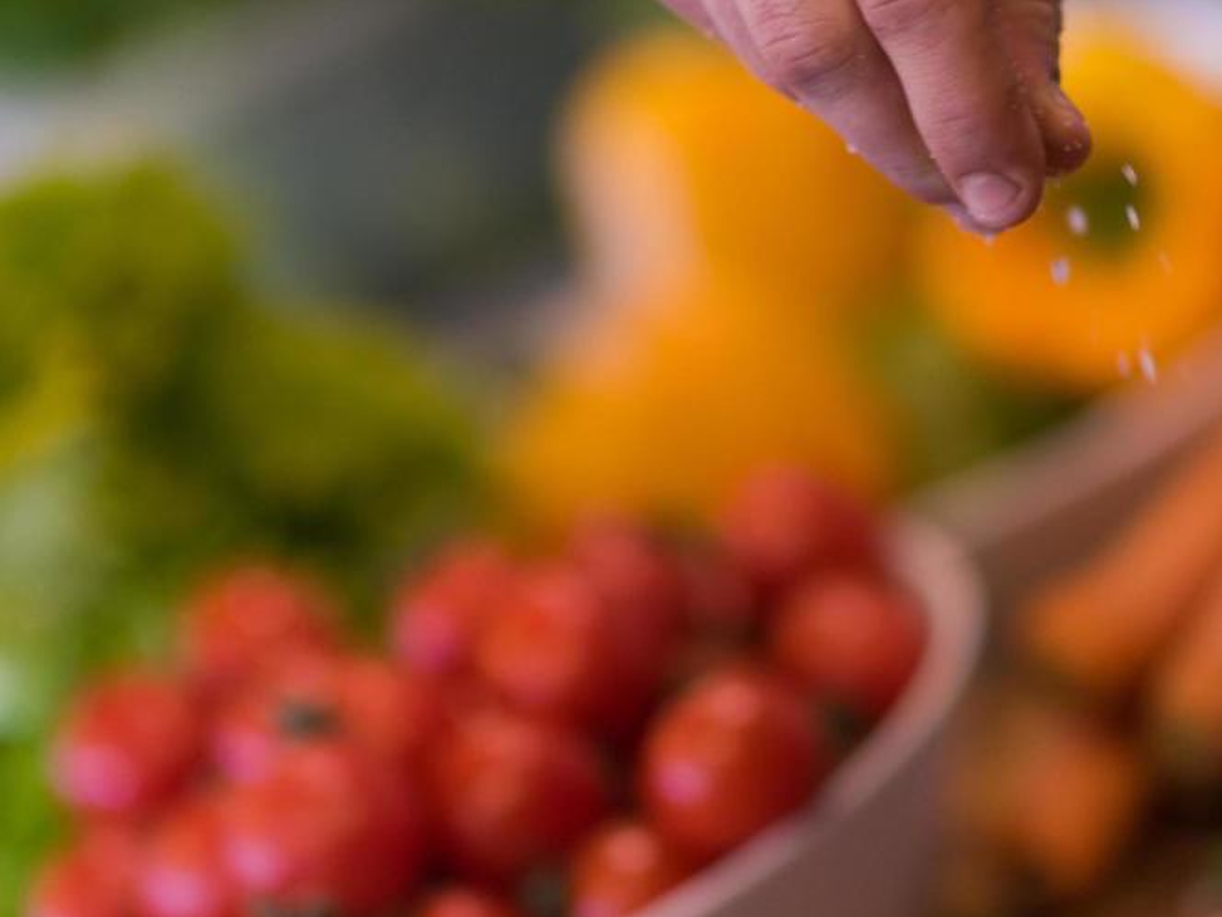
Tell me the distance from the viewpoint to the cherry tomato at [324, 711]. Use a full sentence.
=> The cherry tomato at [324, 711] is at a depth of 0.752 m.
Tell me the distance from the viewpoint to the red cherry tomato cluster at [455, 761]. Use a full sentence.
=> The red cherry tomato cluster at [455, 761] is at a depth of 0.749 m.
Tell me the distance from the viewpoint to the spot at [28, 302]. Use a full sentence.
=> The spot at [28, 302] is at a depth of 0.846 m.
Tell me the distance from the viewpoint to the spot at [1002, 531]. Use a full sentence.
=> The spot at [1002, 531] is at a depth of 0.882 m.
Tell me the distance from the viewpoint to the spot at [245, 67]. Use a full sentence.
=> The spot at [245, 67] is at a depth of 1.168 m.
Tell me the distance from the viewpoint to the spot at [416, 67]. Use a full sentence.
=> The spot at [416, 67] is at a depth of 1.194 m.
